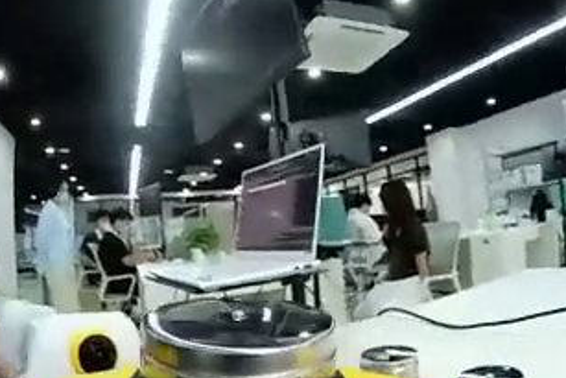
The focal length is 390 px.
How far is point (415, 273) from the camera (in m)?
2.222
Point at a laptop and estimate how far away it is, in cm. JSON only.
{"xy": [275, 233], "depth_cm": 87.9}
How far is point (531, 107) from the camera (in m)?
4.321
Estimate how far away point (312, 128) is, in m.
2.193
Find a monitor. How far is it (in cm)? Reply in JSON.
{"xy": [281, 189], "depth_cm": 89.4}
